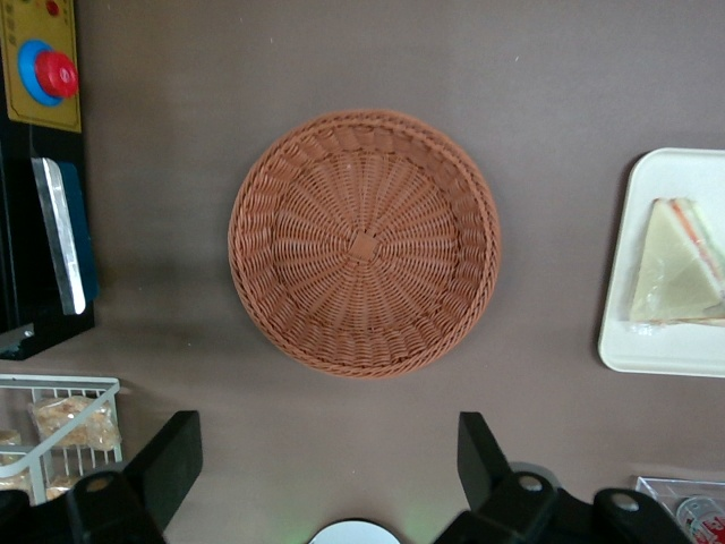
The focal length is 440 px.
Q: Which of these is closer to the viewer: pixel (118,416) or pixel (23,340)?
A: pixel (23,340)
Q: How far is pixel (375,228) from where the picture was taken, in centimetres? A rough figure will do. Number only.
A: 51
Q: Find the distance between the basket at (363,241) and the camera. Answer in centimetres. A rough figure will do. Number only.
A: 51
